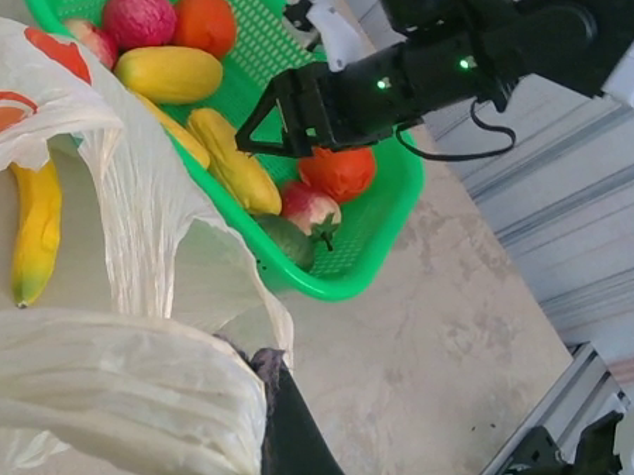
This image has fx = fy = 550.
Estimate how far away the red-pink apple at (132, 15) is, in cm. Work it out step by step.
True span ~ 6.8 cm
Edges: (102, 19), (173, 10)
Span in pixels = sqrt((173 - 102)**2 + (19 - 10)**2) = 72 px
Distance from the camera = focal length * true span / span in pixels = 550 * 6.8 / 72 = 51.9 cm
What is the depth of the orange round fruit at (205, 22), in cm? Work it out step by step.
True span ~ 6.6 cm
Edges: (176, 12), (237, 33)
Span in pixels = sqrt((237 - 176)**2 + (33 - 12)**2) = 65 px
Distance from the camera = focal length * true span / span in pixels = 550 * 6.6 / 65 = 55.8 cm
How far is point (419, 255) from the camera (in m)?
0.653
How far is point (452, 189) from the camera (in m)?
0.765
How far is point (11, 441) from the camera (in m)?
0.338
